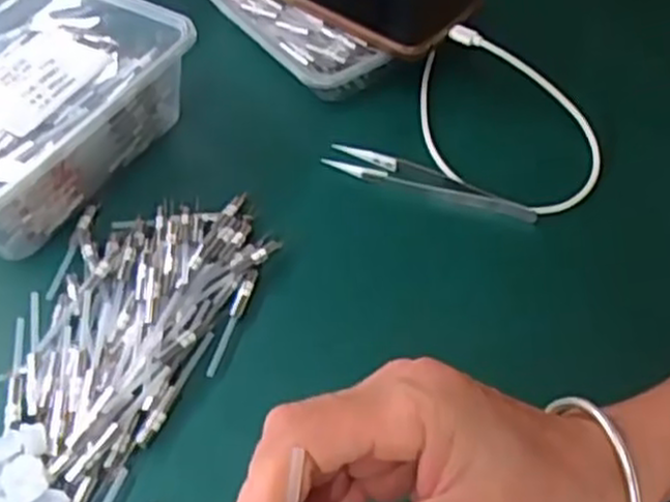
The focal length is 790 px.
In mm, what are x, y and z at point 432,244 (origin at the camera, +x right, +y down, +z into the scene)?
(54, -4, 429)

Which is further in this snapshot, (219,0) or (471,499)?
(219,0)

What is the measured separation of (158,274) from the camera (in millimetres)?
406

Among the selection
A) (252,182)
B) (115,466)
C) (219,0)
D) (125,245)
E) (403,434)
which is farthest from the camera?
(219,0)

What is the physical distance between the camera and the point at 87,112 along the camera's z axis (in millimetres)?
426

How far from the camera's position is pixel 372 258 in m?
0.429

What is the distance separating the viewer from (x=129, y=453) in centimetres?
36.6

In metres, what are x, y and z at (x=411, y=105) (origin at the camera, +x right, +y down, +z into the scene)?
(0.048, -0.091, 0.482)

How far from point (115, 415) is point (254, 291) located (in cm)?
8.8

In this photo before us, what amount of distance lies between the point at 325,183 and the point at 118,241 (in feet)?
0.381

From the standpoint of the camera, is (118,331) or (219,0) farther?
(219,0)

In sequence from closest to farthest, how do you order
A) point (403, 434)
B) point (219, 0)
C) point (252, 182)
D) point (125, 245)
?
point (403, 434), point (125, 245), point (252, 182), point (219, 0)

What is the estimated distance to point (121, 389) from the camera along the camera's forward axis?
37.3cm

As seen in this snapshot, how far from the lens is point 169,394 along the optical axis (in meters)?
0.379

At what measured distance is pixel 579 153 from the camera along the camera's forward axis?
44.7 centimetres

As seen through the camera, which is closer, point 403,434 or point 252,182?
point 403,434

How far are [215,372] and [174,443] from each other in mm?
37

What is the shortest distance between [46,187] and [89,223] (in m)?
0.033

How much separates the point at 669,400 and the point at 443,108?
25.2cm

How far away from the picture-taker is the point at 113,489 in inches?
14.09

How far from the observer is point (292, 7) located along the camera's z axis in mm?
508

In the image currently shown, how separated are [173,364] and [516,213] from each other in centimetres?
19.4

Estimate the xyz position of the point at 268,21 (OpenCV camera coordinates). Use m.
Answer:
(-0.043, -0.152, 0.514)
